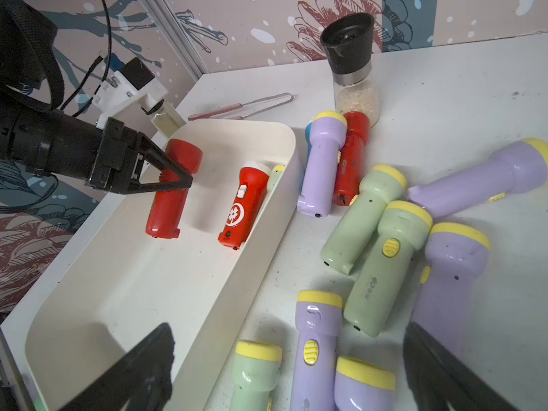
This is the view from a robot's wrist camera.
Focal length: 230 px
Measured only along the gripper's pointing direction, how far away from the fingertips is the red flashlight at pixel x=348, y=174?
Approx. 0.203 m.

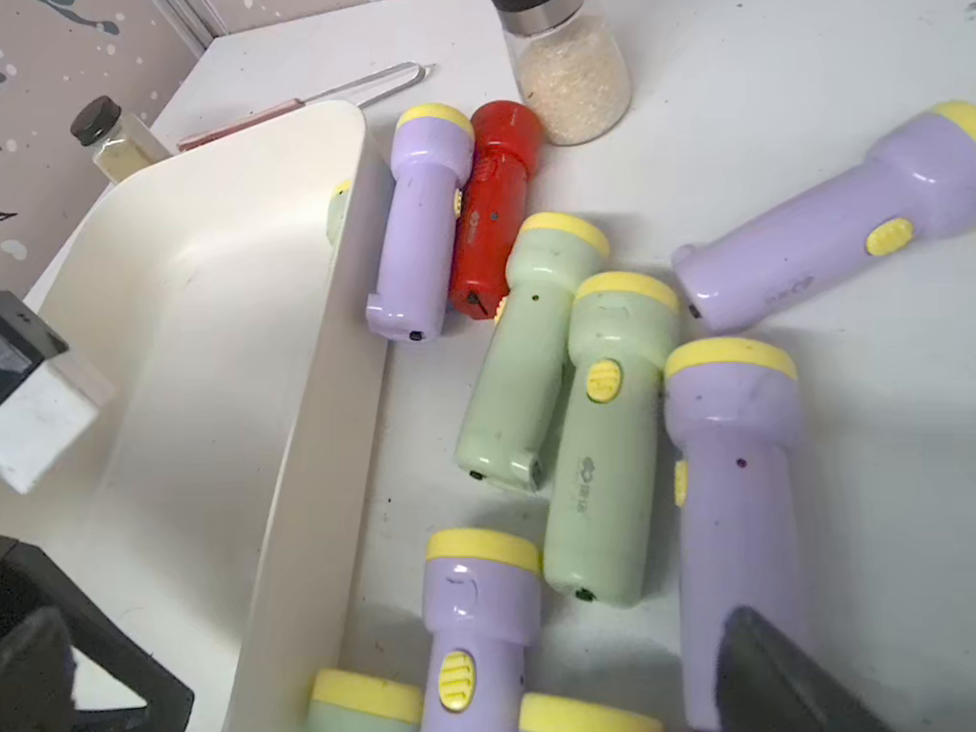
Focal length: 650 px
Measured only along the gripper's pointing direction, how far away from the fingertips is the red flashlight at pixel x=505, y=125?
Approx. 0.312 m.

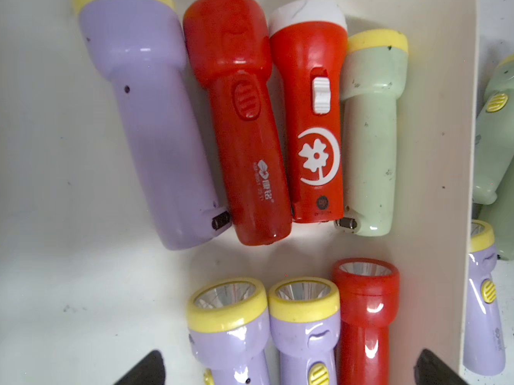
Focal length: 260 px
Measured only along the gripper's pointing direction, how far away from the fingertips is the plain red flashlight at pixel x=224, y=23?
Approx. 0.090 m.

